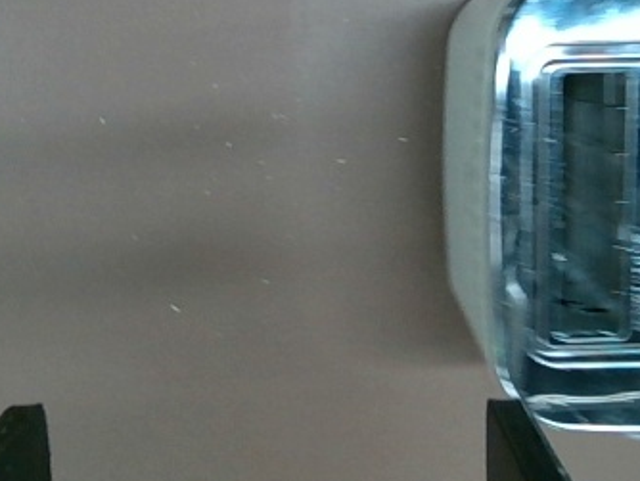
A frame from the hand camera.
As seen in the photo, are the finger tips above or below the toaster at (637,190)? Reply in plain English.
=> In the photo, the finger tips are below the toaster at (637,190).
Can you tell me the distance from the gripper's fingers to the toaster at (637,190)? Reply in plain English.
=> Straight-line range from the fingertips to the toaster at (637,190): 0.278 metres.
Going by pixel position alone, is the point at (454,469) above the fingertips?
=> No.
